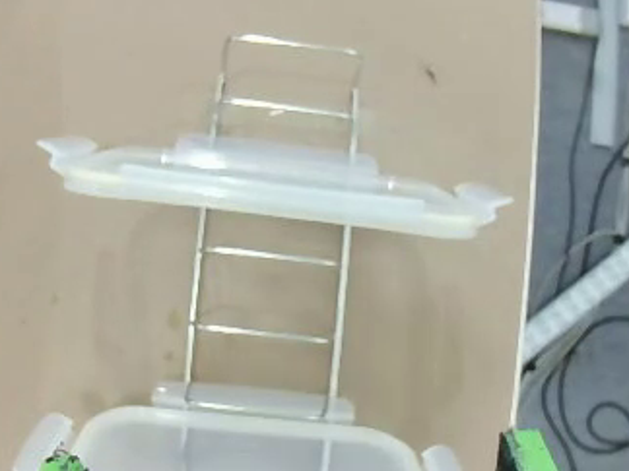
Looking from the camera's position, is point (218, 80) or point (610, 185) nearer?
point (218, 80)

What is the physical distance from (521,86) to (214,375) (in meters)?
0.278

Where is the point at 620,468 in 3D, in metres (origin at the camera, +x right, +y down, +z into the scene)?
(0.715, 0.530, 1.469)

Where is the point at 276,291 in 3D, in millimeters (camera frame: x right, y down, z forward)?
(-24, 35, 437)

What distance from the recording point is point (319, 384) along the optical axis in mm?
432

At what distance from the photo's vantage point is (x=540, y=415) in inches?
59.52

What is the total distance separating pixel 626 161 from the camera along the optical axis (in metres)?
1.550

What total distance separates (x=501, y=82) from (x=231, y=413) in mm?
281

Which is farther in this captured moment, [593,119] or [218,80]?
[593,119]

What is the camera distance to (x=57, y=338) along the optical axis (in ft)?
1.400

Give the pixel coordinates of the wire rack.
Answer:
[272,254]

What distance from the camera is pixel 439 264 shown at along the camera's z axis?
44.4 centimetres

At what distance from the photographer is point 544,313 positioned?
4.973 ft

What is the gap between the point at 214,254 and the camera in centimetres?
43.7

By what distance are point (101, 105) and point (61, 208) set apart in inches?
2.85

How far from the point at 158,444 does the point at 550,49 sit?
147.5 cm

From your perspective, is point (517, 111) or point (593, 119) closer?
point (517, 111)

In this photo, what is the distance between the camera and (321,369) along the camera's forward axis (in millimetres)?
433
